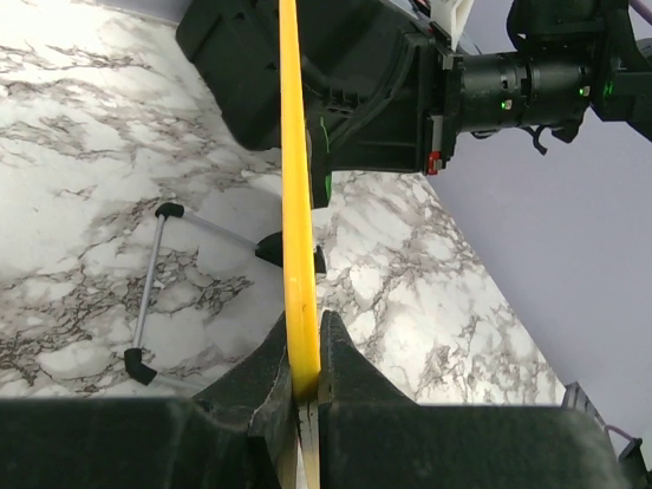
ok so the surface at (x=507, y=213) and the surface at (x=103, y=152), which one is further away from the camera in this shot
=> the surface at (x=507, y=213)
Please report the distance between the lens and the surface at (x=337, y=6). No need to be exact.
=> 419 mm
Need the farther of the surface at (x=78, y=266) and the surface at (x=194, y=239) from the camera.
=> the surface at (x=194, y=239)
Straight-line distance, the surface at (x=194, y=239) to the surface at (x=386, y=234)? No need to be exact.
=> 320 mm
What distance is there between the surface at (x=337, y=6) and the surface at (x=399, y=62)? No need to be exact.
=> 126 mm
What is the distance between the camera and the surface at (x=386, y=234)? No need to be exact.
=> 646 mm
